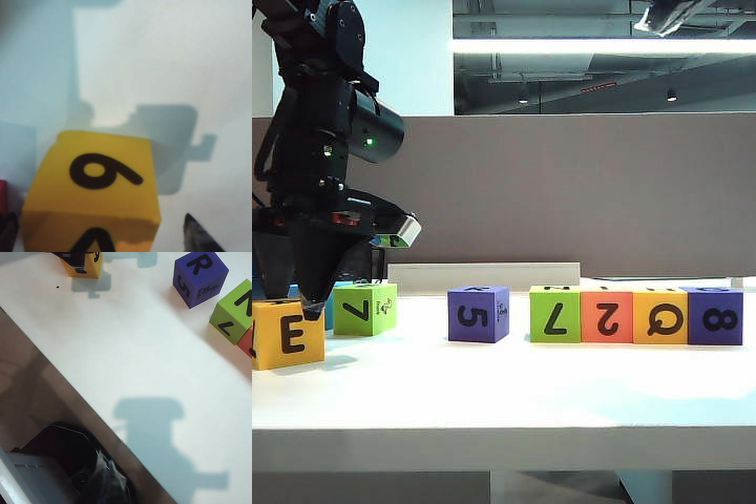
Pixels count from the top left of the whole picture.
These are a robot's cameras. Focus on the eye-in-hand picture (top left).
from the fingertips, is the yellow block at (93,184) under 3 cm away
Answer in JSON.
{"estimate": true}
